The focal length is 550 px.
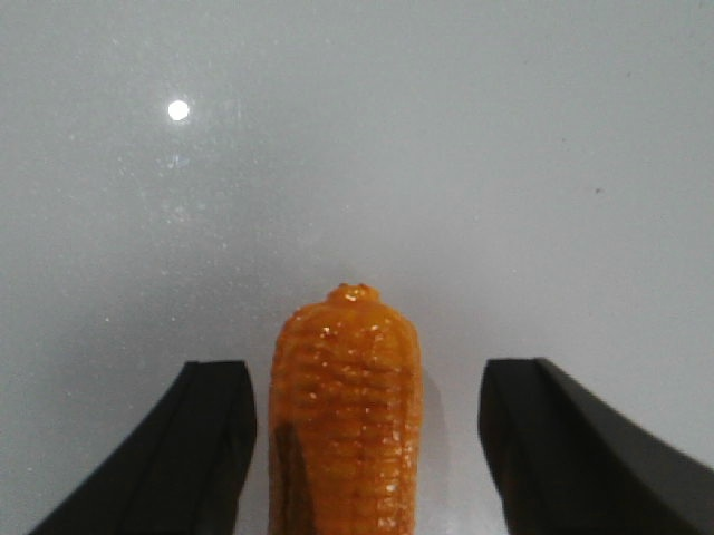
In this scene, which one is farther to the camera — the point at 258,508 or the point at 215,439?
the point at 258,508

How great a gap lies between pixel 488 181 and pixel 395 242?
1.68 inches

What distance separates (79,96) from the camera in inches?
8.14

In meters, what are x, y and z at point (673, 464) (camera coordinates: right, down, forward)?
(0.044, 0.029, 0.076)

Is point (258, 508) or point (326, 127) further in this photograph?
point (326, 127)

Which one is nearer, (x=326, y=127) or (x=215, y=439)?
(x=215, y=439)

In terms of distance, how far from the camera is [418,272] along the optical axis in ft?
0.643

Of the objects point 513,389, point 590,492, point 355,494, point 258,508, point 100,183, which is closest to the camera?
point 590,492

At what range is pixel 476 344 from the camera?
191 mm

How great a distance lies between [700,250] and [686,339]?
0.034 metres

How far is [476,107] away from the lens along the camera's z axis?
213 millimetres

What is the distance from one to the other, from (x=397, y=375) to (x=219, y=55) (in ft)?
0.479

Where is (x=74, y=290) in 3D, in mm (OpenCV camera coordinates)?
(-95, 12, 189)

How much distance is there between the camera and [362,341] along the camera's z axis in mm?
137

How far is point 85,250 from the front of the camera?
0.193m

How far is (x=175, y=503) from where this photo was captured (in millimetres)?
75

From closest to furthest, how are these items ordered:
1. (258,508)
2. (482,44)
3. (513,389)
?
(513,389)
(258,508)
(482,44)

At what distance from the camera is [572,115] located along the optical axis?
0.703 feet

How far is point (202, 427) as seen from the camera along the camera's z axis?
92mm

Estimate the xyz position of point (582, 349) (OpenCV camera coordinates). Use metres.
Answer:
(0.080, 0.033, 0.192)

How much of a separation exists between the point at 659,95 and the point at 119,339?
222 millimetres

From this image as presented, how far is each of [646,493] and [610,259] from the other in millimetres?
144

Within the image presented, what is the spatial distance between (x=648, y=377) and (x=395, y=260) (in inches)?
3.76
